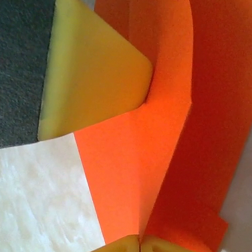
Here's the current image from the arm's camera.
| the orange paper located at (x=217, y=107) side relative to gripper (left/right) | Right |
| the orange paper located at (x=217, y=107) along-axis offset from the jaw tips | 0.021 meters |
